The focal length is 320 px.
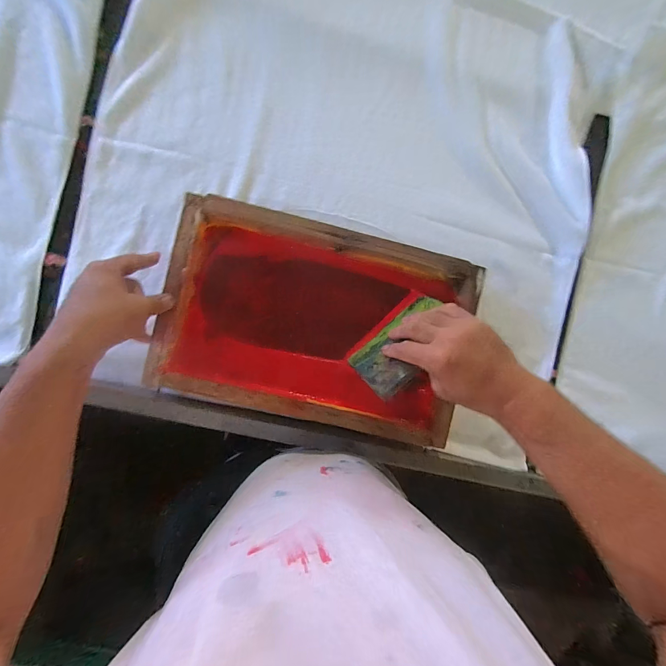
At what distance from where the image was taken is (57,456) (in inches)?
11.10

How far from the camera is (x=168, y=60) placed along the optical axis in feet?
1.43

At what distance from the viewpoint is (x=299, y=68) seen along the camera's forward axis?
17.71 inches

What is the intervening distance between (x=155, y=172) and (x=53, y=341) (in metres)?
0.28

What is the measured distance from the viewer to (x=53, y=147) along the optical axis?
427 mm

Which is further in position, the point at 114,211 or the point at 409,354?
the point at 114,211

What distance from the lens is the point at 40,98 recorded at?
422 mm

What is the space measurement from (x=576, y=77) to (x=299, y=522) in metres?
0.72

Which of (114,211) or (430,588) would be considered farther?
(114,211)

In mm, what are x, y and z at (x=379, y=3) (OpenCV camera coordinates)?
(68, -484, 456)

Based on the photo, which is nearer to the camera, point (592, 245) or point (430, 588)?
point (430, 588)

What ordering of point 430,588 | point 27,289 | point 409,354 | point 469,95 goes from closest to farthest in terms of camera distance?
point 430,588
point 409,354
point 27,289
point 469,95

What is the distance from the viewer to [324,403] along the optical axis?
1.410 ft

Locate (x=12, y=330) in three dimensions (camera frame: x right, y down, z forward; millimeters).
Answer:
(-448, -4, 434)

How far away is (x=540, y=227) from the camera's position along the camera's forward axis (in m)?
0.49

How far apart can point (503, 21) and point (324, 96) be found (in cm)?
29.9

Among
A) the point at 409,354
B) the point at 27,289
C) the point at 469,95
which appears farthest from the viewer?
the point at 469,95

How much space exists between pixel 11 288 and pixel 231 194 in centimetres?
33.3

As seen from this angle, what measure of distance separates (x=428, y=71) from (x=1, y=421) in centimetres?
65.8

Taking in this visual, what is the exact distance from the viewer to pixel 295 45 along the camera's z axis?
1.456 ft

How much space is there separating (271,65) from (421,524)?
24.24 inches

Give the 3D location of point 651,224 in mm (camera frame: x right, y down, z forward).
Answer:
(507, -174, 512)

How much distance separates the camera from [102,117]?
0.43 metres
